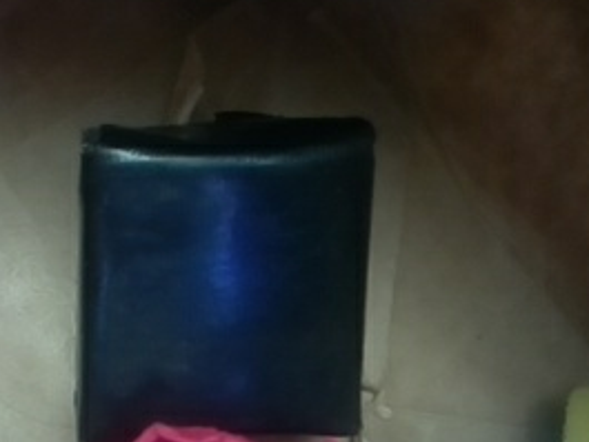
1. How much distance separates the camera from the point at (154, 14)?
0.14 meters
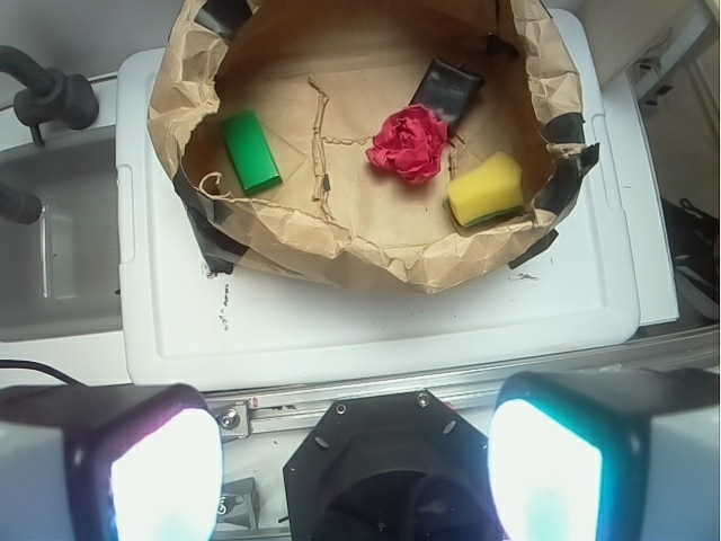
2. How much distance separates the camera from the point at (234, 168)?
0.30 meters
